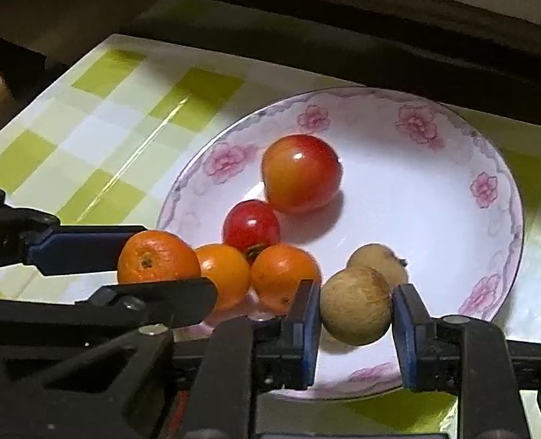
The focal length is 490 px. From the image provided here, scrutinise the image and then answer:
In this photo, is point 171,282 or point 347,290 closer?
point 347,290

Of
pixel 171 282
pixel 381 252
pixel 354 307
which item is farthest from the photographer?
pixel 381 252

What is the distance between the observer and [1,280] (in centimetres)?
30.7

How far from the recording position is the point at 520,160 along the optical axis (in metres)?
0.26

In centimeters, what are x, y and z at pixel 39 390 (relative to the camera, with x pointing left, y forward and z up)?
(3.7, 6.9, -2.7)

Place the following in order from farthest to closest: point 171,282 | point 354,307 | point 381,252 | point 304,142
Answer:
point 304,142
point 381,252
point 171,282
point 354,307

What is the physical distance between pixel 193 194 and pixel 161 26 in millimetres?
222

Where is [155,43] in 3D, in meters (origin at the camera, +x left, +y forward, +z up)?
(0.110, 0.429, 0.157)

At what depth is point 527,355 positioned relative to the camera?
0.09m

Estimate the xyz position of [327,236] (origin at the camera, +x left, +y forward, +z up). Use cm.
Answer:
(-3.1, 26.6, -0.9)

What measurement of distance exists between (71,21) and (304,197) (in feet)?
1.44

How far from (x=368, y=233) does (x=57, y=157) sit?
253 mm

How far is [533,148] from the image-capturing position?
0.837 ft

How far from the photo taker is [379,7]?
28.2cm

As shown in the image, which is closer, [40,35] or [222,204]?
[222,204]

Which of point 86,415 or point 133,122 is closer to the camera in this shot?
point 86,415

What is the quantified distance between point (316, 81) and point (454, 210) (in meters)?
0.14

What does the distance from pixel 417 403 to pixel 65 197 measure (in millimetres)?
268

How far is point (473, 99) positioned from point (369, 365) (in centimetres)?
17.1

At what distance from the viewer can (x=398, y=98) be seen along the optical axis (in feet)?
0.91

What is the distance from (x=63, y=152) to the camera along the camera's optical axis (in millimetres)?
370

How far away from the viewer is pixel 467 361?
0.08m

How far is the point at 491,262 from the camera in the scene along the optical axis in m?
0.21
